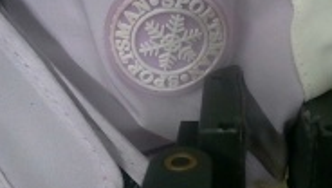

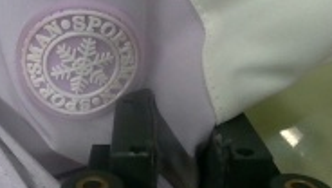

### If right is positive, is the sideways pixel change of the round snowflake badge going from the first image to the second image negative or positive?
negative

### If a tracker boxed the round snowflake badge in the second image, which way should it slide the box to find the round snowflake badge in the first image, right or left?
right

